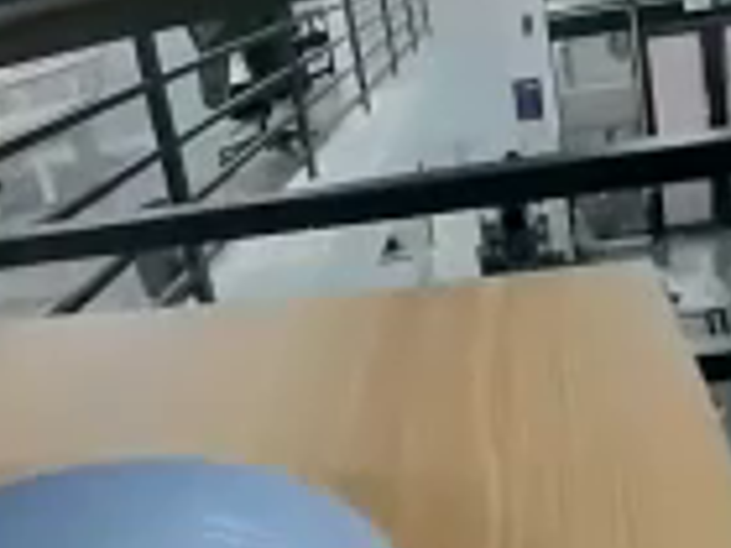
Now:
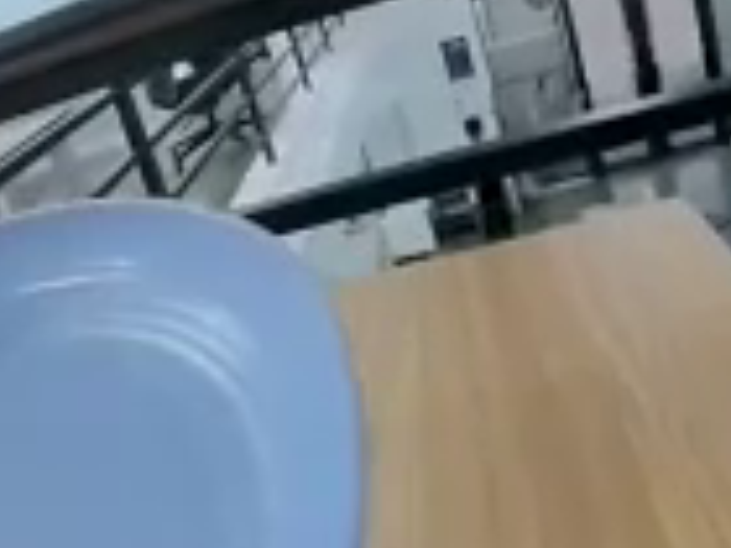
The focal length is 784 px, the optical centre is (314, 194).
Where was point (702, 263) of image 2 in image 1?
[641, 342]
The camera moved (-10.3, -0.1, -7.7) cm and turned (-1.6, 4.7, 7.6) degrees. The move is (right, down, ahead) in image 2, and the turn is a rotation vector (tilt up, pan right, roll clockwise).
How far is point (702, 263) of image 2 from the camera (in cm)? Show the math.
Same point in image 1: (641, 342)
Lens distortion: too large to triangulate
Depth by eye ≈ 45.9 cm
